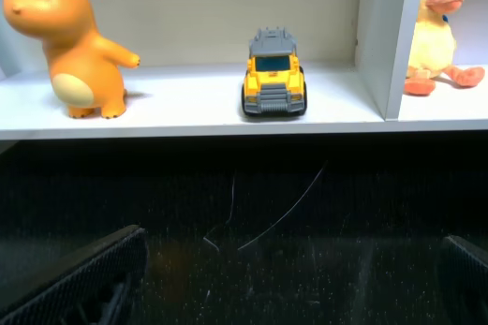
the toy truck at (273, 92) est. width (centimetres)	5.3
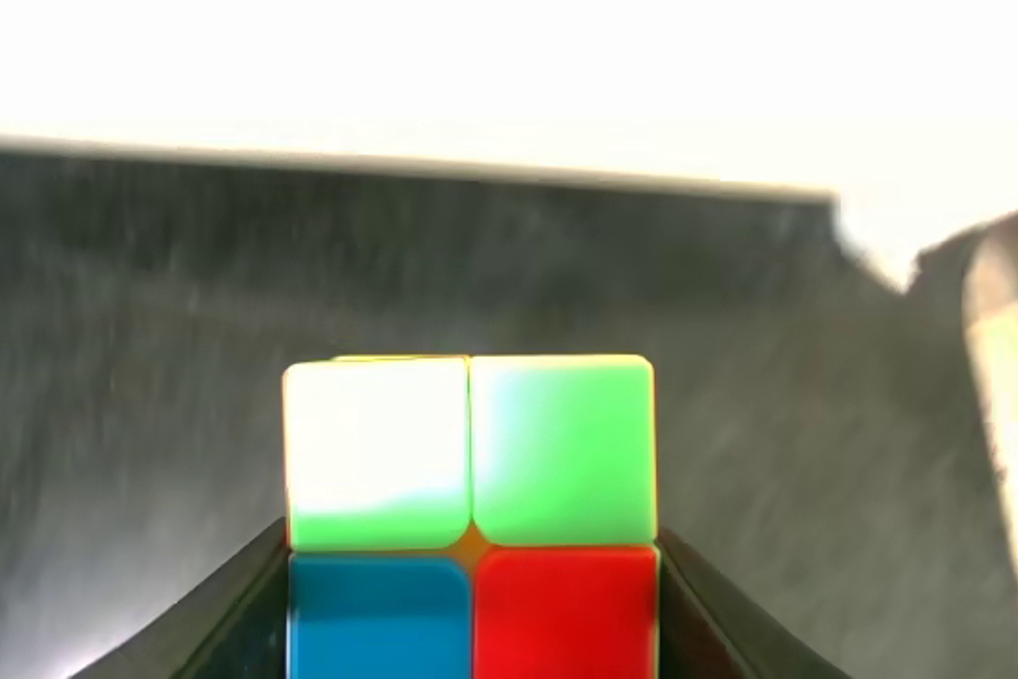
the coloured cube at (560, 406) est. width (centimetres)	2.4
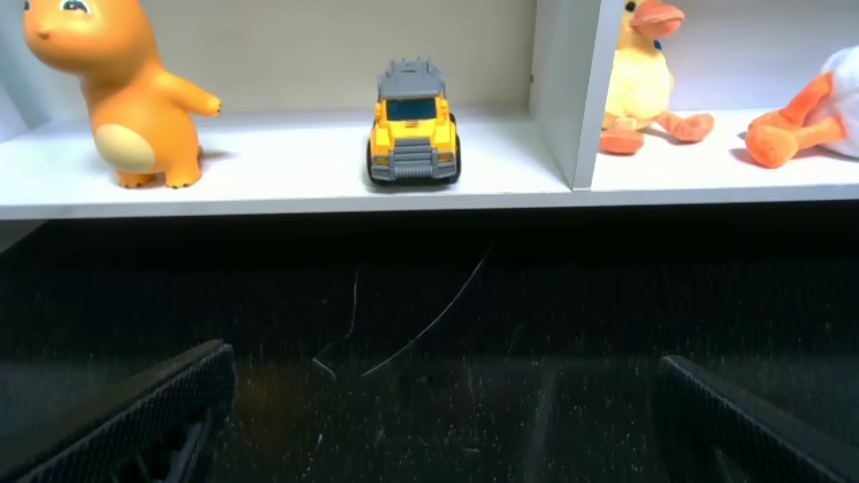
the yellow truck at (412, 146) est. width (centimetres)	5.3
